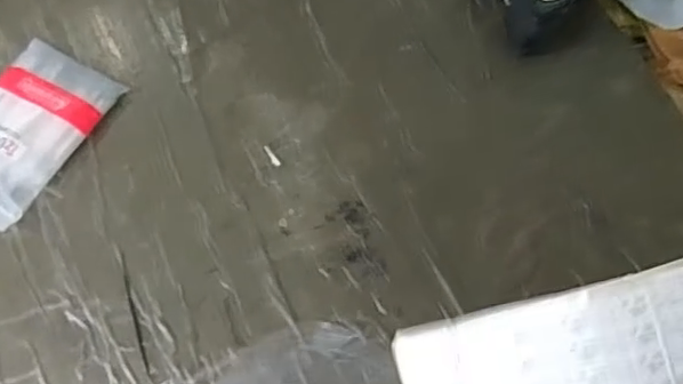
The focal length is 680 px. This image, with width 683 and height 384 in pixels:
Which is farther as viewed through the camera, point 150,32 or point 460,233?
point 150,32

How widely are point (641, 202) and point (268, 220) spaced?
1.113 feet

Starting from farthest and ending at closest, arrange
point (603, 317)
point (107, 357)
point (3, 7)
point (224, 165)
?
point (3, 7) > point (224, 165) > point (107, 357) > point (603, 317)

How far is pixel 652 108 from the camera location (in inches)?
25.10

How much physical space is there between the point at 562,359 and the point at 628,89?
29.8cm

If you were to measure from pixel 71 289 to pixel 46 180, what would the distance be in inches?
4.21

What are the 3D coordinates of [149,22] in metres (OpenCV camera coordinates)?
(-0.195, -0.171, 0.692)

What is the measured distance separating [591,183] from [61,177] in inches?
19.27

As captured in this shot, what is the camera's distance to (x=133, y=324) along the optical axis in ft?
1.890

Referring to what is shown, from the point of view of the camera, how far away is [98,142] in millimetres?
642

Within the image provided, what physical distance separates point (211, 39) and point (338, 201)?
0.217 meters

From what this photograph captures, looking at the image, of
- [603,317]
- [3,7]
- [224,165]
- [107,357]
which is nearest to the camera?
[603,317]

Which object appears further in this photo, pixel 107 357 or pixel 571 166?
pixel 571 166

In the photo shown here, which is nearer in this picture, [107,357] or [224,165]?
[107,357]

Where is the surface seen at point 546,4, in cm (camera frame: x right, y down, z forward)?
(17.8, -16.3, 59.1)

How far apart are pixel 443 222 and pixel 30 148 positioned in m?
0.381

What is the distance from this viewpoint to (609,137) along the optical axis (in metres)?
0.636

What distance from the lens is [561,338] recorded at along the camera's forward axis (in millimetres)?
476

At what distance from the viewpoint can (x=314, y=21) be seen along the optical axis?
695 millimetres

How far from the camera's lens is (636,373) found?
0.462 meters

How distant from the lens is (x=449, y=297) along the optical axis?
584 millimetres

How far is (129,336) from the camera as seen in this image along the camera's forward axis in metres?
0.571

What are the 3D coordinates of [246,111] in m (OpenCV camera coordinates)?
(-0.092, -0.077, 0.654)
